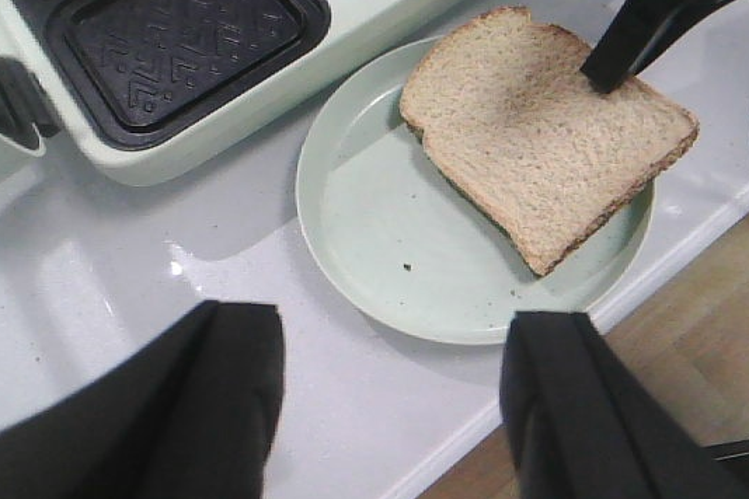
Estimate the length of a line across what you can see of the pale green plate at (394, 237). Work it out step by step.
Real size ~ 17.6 cm
Edges: (316, 121), (591, 304)
Size in pixels = sqrt((591 - 316)**2 + (304 - 121)**2) = 330 px
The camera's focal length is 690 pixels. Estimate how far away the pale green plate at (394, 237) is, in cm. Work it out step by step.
Depth = focal length * real size / size in pixels = 690 * 17.6 / 330 = 36.8 cm
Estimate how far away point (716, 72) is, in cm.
40.3
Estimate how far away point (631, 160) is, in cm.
34.3
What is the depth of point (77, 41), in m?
0.38
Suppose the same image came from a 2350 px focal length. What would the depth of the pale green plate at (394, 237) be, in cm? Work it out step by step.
Depth = focal length * real size / size in pixels = 2350 * 17.6 / 330 = 125.3 cm
